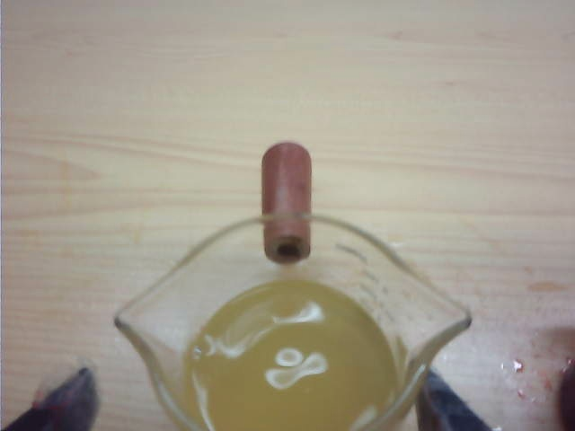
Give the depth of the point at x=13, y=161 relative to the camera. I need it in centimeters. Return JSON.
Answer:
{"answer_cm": 22.5}
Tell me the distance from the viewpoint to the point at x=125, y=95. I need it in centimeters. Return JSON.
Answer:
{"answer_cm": 27.6}
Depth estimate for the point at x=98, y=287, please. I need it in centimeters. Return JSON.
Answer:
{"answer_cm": 16.2}
